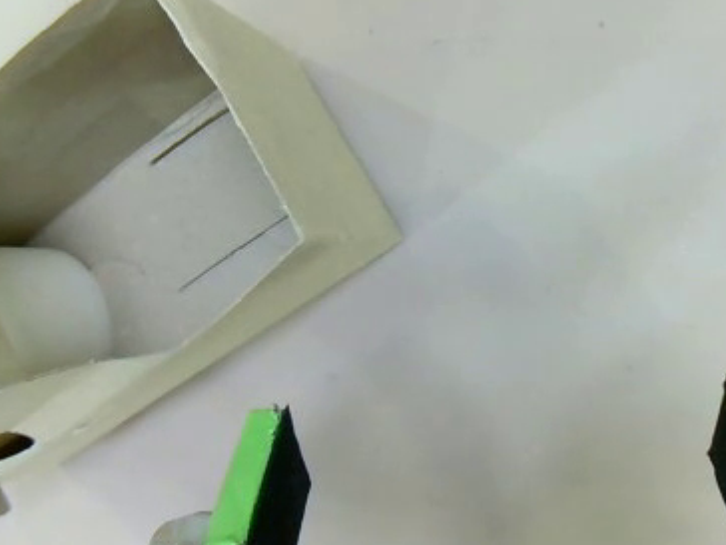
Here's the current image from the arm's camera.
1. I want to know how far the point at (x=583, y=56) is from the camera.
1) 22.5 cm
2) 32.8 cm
1
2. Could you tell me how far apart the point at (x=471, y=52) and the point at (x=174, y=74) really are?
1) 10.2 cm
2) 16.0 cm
1
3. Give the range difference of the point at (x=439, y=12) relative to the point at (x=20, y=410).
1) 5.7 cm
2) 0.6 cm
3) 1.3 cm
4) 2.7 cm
1
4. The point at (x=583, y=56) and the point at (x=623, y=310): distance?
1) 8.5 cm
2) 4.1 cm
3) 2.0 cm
1
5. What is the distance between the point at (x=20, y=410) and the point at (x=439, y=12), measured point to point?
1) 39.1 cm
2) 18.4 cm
2
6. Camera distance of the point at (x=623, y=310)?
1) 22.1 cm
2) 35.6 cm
1
